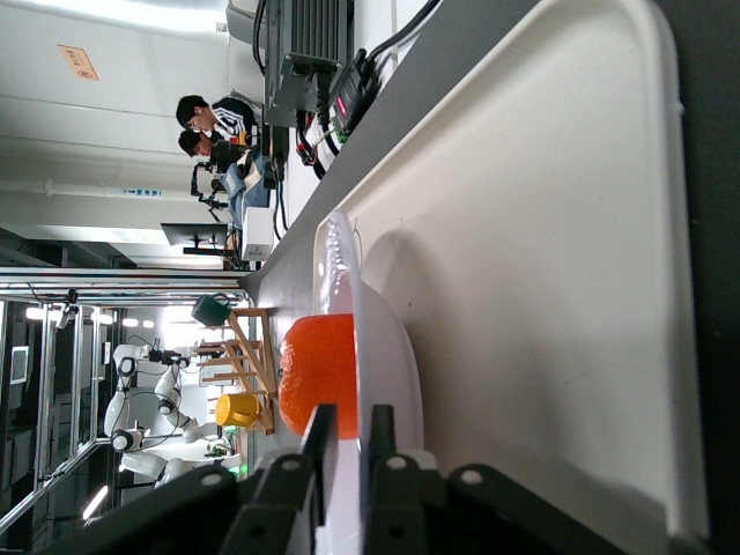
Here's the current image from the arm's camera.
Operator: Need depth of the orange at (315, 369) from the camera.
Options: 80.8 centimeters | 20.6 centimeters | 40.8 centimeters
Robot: 20.6 centimeters
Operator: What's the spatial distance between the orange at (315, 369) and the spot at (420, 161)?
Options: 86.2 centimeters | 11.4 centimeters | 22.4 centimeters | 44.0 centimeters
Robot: 11.4 centimeters
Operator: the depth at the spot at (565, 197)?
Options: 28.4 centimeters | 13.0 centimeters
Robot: 13.0 centimeters
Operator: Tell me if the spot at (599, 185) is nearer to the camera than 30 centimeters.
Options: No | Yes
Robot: Yes
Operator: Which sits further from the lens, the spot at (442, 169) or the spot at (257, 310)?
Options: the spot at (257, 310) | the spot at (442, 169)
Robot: the spot at (257, 310)
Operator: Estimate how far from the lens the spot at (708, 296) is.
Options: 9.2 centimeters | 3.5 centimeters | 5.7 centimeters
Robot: 9.2 centimeters
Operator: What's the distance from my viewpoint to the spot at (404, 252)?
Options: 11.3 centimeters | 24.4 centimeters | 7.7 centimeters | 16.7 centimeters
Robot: 24.4 centimeters
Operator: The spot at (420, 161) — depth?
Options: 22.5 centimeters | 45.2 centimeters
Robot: 22.5 centimeters
